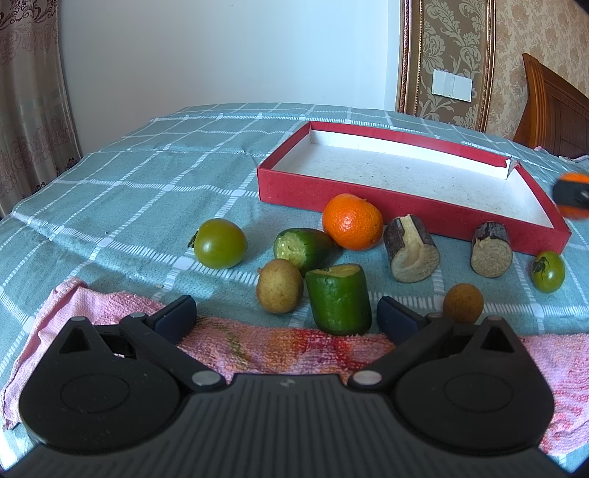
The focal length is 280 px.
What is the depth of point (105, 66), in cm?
69.1
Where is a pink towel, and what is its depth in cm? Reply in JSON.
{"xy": [258, 346], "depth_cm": 11.9}
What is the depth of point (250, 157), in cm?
34.1
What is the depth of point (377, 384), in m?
0.058
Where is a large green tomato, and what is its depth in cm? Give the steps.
Location: (220, 243)
Edges: (197, 230), (242, 260)
Span in the image = sqrt((242 - 197)**2 + (260 - 230)**2) = 54 px
True span ~ 3.5 cm
Depth = focal length * true span / span in the image = 280 * 3.5 / 54 = 18.1 cm
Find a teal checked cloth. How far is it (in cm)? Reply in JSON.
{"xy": [147, 191], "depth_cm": 28.0}
